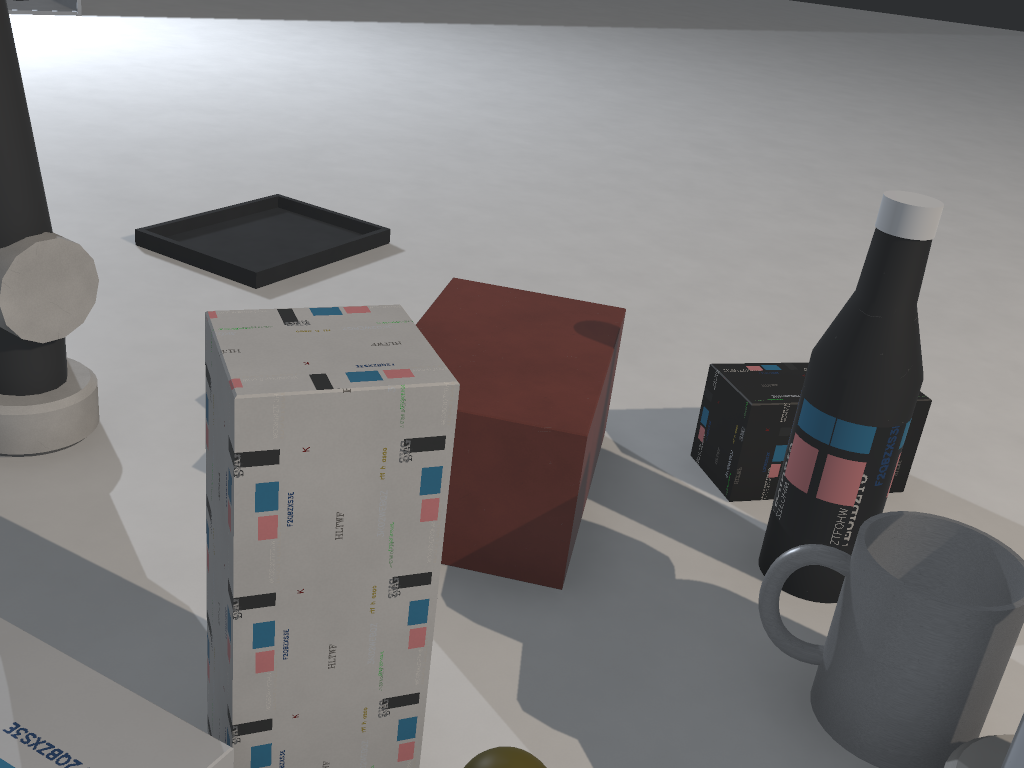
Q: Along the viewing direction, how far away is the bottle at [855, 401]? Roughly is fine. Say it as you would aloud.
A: five hundred sixty-eight millimetres
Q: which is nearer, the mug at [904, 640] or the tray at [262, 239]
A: the mug
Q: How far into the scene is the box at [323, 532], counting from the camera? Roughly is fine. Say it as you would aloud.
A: three hundred sixty-eight millimetres
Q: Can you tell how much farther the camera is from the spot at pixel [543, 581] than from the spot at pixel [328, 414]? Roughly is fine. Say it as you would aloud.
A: two hundred fifty-three millimetres
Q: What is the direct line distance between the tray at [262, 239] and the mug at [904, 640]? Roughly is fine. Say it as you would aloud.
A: seven hundred sixty-eight millimetres
